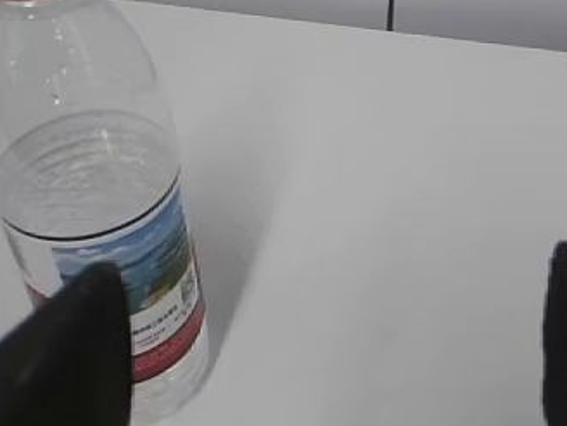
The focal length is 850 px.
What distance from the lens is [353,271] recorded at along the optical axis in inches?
16.83

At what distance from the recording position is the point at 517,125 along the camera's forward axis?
494 mm

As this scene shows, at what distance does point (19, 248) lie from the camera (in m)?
0.30

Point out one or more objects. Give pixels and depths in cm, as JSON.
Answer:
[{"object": "bottle", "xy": [92, 179], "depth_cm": 27.3}]

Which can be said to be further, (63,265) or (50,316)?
(63,265)

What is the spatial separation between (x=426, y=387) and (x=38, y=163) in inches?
7.95

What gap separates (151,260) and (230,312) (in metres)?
0.12

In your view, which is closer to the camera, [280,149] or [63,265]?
[63,265]

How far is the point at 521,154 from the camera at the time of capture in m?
0.48

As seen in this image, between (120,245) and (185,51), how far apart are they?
29.1 centimetres

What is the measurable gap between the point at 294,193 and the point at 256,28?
0.16 metres

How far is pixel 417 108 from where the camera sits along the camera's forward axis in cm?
50.9

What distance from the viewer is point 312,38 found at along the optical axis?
0.56 m

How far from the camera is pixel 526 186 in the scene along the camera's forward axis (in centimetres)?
46.1

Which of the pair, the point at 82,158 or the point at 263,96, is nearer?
the point at 82,158

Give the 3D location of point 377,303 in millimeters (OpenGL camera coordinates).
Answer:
(46, -44, -413)

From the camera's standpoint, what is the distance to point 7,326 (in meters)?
0.41

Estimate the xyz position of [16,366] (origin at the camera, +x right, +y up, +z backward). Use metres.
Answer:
(-0.027, -0.015, -0.091)
